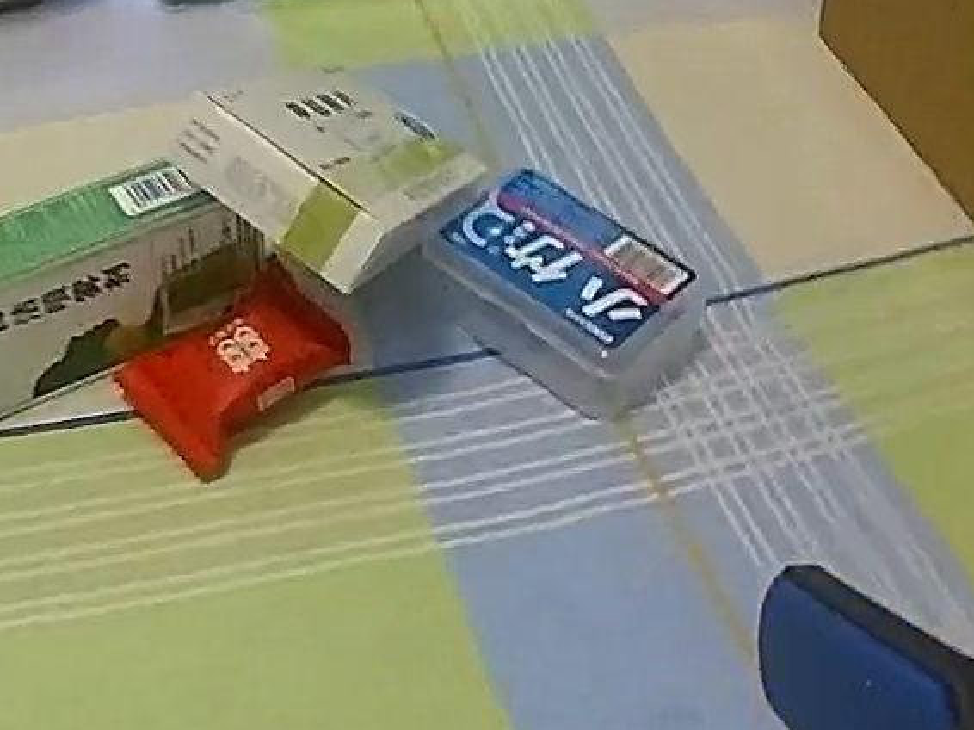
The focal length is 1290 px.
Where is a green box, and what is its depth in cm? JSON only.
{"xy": [73, 296], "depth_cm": 38.3}
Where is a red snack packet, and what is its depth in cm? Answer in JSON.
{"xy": [236, 372], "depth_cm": 38.7}
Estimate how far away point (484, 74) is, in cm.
54.1
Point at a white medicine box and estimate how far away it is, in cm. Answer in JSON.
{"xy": [329, 185], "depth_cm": 35.9}
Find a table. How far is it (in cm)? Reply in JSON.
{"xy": [198, 717], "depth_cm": 31.8}
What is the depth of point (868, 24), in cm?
51.6
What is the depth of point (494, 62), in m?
0.548
